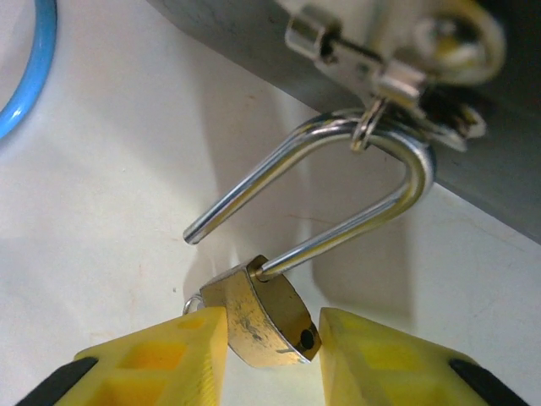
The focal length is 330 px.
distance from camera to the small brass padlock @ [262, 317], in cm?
8.5 centimeters
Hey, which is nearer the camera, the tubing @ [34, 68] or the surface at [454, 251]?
the surface at [454, 251]
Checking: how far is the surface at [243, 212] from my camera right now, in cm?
11.6 centimeters
